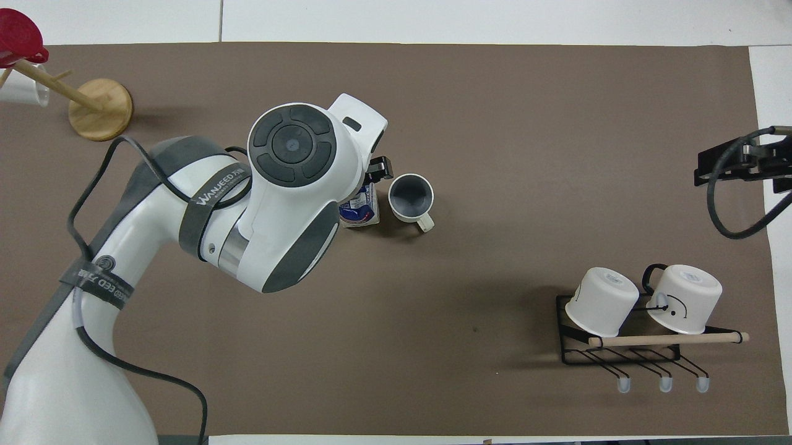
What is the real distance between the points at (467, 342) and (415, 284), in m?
0.153
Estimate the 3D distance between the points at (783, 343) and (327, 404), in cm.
89.9
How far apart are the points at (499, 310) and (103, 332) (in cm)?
66.6
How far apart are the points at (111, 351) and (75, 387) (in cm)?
5.8
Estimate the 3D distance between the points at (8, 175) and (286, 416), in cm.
76.1
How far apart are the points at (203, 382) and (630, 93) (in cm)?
103.4
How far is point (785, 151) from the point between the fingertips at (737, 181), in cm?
11.7
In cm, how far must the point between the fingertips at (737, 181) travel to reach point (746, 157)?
12.0
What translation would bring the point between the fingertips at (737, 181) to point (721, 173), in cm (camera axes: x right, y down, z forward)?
-12.8, 0.7, -14.2
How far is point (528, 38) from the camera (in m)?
0.904
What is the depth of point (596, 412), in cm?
81.3
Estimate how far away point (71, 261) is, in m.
0.848
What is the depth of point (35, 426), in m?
0.282
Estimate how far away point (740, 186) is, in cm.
85.2
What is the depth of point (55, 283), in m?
0.844
